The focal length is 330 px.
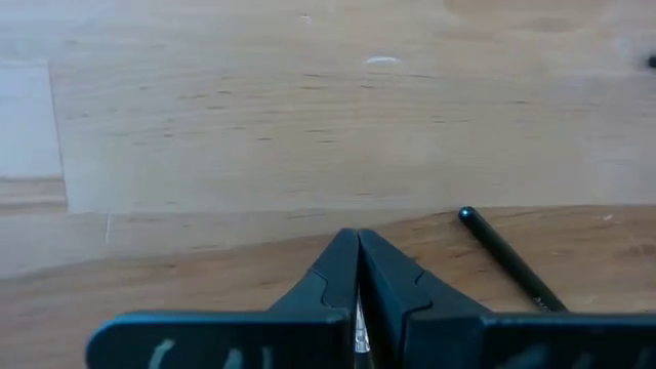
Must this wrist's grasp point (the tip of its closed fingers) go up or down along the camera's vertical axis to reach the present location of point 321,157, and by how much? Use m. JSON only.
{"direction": "up", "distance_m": 0.028}

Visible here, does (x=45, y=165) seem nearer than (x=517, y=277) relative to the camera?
Yes

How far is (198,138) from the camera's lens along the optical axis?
0.097 meters

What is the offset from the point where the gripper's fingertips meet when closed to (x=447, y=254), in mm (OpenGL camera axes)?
(30, -4, -3)

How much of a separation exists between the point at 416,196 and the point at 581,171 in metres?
0.058

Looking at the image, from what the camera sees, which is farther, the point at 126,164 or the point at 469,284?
the point at 469,284

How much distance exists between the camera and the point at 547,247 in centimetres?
11.6

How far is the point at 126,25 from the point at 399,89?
78 millimetres

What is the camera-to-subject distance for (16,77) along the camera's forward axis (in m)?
0.089

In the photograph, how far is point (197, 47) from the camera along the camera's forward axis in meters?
0.092

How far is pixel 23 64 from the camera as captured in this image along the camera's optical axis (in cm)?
8.8

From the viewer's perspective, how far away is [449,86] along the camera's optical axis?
10.2 cm

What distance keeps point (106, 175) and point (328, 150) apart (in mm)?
65

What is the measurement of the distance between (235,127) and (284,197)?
0.083 ft

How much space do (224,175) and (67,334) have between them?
7.2 cm

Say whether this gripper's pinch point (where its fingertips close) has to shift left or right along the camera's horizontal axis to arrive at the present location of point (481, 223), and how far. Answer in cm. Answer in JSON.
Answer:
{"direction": "right", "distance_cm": 3.9}

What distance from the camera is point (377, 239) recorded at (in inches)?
3.69

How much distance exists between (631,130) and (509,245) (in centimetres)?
5.6

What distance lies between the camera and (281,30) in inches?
3.68

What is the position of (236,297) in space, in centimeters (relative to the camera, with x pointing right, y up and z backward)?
(-3.1, -3.6, -10.7)

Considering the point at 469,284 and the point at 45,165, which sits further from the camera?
the point at 469,284

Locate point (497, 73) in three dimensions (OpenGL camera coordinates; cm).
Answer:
(5.2, 3.6, -10.2)

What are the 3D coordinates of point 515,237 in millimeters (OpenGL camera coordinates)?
(64, -17, -114)

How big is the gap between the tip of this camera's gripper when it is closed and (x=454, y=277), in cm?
3.5

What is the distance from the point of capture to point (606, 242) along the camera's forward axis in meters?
0.118
